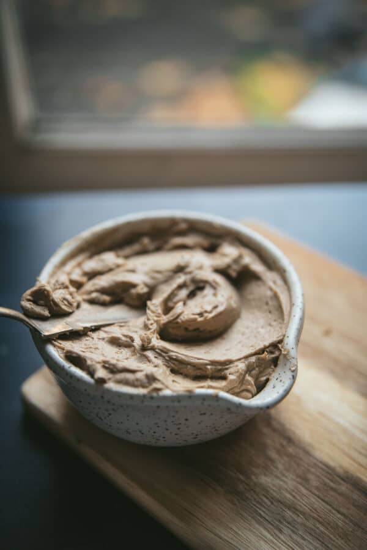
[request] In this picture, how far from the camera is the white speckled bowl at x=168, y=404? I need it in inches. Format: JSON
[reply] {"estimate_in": 14.7}
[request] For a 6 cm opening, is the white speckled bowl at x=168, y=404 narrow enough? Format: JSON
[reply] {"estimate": false}
